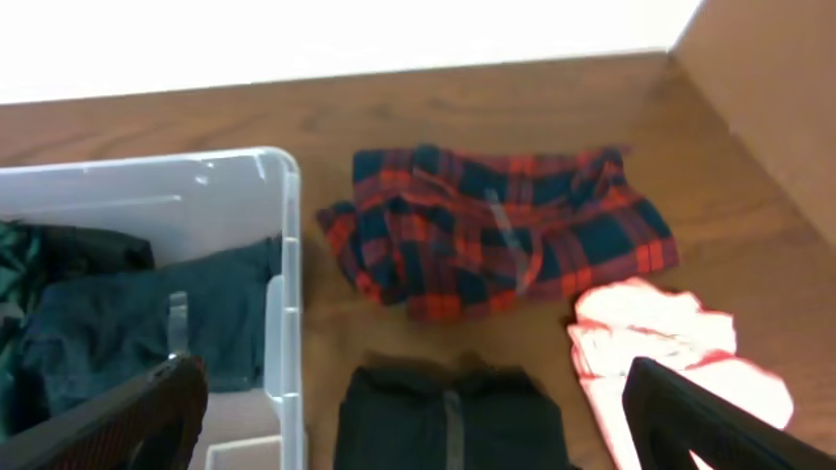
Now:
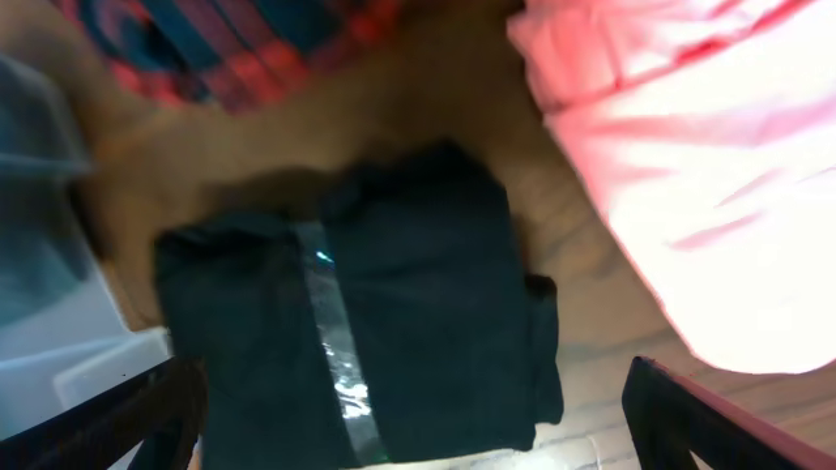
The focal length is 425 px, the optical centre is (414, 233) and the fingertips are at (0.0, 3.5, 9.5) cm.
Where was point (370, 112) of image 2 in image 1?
[482, 345]
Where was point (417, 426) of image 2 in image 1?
out of view
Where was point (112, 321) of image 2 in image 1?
[295, 410]
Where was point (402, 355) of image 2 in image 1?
out of view
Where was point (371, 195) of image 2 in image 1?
[489, 389]
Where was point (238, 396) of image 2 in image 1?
out of view
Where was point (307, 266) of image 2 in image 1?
[447, 416]
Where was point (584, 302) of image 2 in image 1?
out of view
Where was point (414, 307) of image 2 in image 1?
[505, 459]
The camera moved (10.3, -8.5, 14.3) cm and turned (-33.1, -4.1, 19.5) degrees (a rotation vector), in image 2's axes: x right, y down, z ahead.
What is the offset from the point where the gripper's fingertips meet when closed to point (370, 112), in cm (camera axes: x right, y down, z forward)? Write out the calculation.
Match in image 1: (482, 345)
Lens distortion: small
Without the rotation = (482, 345) rotated by (33.1, 4.1, -19.5) degrees = (508, 60)
Shift in x = 508 - 370 = 138 px
Pixels from centre = 508 - 414 = 94 px
Depth = (focal length · move right - pixels from centre · move ahead) / shift = (425 · 10.3 - 94 · 14.3) / 138 = (4377.5 - 1344.2) / 138 = 3033.3 / 138 = 22.0 cm
Right of the camera = (x - centre x) · depth / focal length = (370 - 414) · 22.0 / 425 = -2.3 cm
Down from the camera = (y - centre y) · depth / focal length = (112 - 233) · 22.0 / 425 = -6.3 cm
From the fingertips = (right, down, depth) - fingertips = (-2.3, -6.3, 22.0) - (0.0, 3.5, 9.5) = (-2.3, -9.8, 12.5) cm
Is that point where the fingertips would close? no
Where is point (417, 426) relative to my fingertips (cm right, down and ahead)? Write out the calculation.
Match in image 1: out of view, so can't triangulate
Estimated depth ≈ 18.1 cm
Right of the camera = (x - centre x) · depth / focal length = (417 - 414) · 18.1 / 425 = 0.1 cm
Down from the camera = (y - centre y) · depth / focal length = (426 - 233) · 18.1 / 425 = 8.2 cm
From the fingertips = (right, down, depth) - fingertips = (0.1, 8.2, 18.1) - (0.0, 3.5, 9.5) = (0.1, 4.7, 8.6) cm
Is that point where the fingertips would close? no
